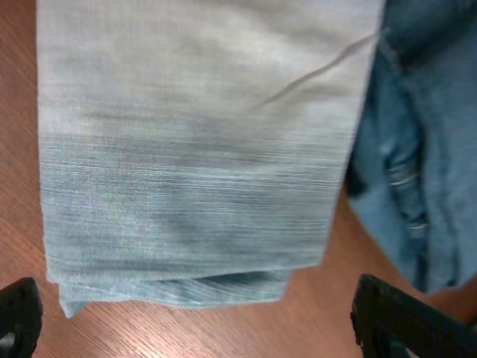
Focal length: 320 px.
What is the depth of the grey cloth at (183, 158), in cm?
16.3
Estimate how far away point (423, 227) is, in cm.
23.0
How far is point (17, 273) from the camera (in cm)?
20.1
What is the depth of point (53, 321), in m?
0.214
